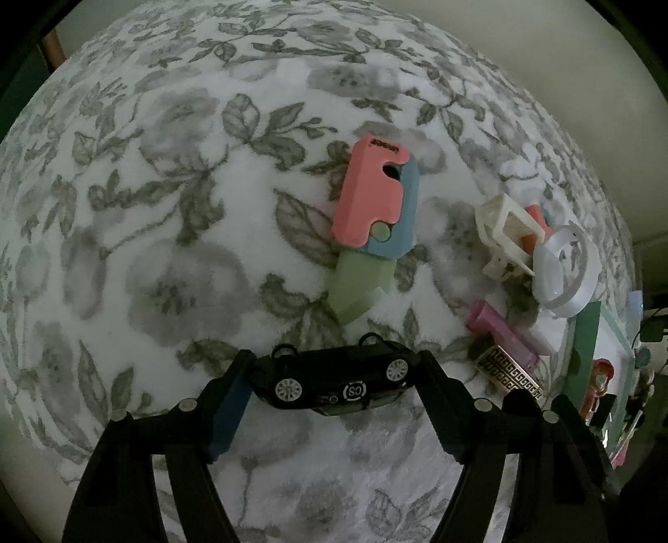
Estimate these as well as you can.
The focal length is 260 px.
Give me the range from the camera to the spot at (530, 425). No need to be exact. 61 millimetres
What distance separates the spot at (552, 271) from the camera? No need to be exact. 124 millimetres
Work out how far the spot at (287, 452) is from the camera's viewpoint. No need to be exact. 116 millimetres
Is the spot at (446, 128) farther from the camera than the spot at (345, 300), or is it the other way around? the spot at (446, 128)
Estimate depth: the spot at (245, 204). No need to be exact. 129 millimetres
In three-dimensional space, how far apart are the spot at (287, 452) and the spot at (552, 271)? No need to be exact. 197 millimetres
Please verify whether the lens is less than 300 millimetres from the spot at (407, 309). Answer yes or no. yes
